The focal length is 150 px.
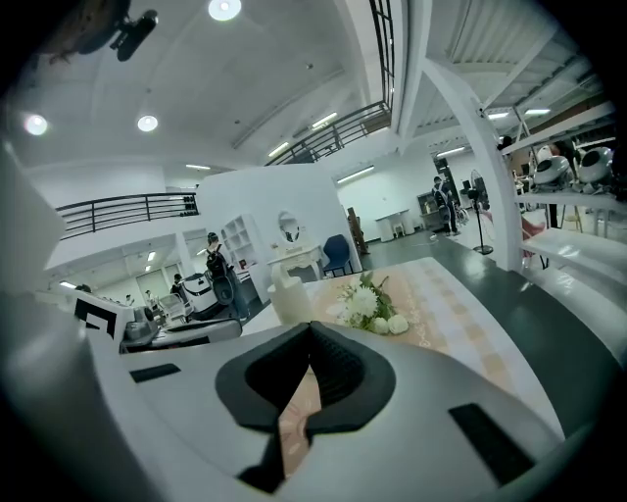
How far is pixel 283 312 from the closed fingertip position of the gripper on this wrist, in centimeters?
12.6

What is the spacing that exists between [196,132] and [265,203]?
4.597m

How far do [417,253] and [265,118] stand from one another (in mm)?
6672

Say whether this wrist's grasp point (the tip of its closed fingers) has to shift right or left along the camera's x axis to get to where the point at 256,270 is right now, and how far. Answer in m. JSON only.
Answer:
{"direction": "left", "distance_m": 1.085}

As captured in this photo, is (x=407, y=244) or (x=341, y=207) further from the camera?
(x=407, y=244)

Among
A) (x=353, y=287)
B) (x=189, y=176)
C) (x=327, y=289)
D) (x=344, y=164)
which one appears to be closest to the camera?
(x=353, y=287)

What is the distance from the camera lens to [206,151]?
4643 mm

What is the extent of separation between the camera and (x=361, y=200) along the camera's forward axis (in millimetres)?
4466

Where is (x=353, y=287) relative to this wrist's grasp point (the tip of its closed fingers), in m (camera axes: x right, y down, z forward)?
(0.098, 0.034, 0.205)

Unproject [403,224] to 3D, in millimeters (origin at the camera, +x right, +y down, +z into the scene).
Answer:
(2726, -711, 3962)

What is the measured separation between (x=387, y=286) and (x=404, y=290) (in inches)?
2.64

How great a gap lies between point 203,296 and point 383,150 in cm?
572.4

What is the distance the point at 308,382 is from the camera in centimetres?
20.6

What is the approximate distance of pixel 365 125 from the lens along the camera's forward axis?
3.100 meters

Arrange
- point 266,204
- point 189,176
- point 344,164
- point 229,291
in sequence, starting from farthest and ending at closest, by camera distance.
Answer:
point 189,176 > point 344,164 > point 266,204 > point 229,291

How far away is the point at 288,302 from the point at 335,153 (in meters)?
4.234

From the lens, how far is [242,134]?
4.937m

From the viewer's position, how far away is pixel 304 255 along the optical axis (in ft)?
7.652

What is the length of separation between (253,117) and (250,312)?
6.479m

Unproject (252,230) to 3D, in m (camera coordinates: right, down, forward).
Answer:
(-1.243, -0.357, 2.964)

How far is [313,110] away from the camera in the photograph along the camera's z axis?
193.65 inches

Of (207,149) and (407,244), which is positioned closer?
(407,244)

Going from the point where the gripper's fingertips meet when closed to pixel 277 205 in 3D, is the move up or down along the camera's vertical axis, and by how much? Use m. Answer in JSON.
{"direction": "up", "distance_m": 0.877}

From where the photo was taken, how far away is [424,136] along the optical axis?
8.610ft

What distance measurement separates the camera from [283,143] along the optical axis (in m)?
6.249

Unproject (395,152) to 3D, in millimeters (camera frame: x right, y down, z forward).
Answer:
(2575, -2937, 3724)

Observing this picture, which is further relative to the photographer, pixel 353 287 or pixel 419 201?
pixel 419 201
